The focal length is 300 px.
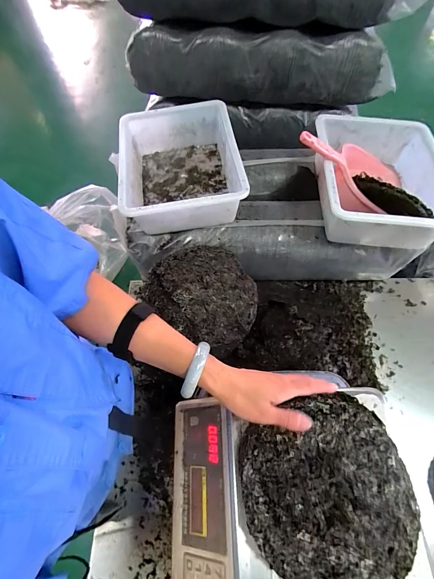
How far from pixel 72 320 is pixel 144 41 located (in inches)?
38.53

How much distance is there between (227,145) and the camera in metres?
0.69

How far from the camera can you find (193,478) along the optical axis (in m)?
0.46

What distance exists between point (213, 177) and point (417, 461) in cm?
81.1

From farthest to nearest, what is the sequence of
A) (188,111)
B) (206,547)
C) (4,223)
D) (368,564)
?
(188,111), (206,547), (368,564), (4,223)

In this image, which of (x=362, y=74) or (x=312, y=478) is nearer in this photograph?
(x=312, y=478)

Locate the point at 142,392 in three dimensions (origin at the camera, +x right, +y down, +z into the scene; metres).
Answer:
(-0.181, 0.249, 0.711)

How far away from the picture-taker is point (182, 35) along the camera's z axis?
0.87 m

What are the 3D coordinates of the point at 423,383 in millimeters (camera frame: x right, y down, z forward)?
(500, 229, 728)

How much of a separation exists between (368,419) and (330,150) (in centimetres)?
55.3

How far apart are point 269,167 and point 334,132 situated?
0.18 meters

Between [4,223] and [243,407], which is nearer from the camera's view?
[4,223]

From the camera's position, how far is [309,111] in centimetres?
109.1

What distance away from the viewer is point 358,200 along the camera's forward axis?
667 millimetres

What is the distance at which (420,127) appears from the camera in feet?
2.55

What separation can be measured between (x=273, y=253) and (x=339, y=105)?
2.363 feet

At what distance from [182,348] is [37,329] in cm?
16.8

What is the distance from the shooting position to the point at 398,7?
0.86 metres

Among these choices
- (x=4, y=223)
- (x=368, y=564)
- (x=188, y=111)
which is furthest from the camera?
(x=188, y=111)

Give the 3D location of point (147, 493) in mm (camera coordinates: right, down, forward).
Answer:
(-148, 432, 620)

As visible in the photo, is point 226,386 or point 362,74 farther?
point 362,74

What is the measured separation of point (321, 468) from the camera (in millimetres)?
370

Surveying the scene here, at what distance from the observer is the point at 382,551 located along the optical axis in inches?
13.27
